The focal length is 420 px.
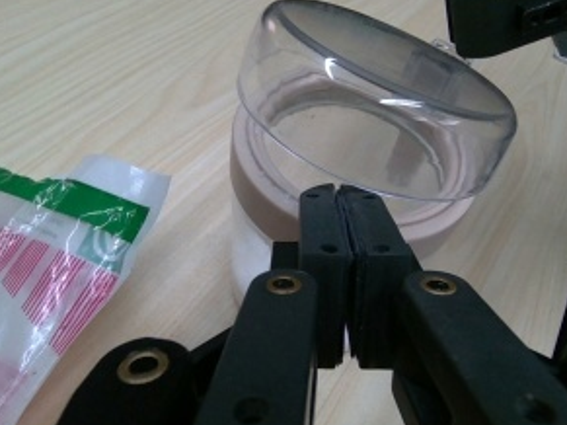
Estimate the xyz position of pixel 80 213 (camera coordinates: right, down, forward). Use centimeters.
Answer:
(-6.2, 0.0, 13.4)

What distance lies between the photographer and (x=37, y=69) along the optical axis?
0.277 metres

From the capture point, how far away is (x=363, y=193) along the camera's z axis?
107 millimetres

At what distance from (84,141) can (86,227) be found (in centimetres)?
13.2

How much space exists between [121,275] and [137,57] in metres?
0.217

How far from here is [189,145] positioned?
0.824 ft

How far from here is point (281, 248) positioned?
0.093m

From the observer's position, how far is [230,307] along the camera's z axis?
7.65 inches

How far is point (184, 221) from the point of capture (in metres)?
0.219

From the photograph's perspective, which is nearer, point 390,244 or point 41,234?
point 390,244

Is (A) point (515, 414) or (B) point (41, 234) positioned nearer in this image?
(A) point (515, 414)

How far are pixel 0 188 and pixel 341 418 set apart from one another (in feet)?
0.500

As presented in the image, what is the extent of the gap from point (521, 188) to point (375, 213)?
0.696 feet

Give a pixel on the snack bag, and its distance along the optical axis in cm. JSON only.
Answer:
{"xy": [2, 279], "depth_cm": 12.8}

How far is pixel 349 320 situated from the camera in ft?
0.278

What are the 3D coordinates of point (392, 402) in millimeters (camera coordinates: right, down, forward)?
(47, 81, 176)

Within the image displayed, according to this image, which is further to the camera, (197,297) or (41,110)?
(41,110)

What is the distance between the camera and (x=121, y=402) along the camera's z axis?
5.5cm
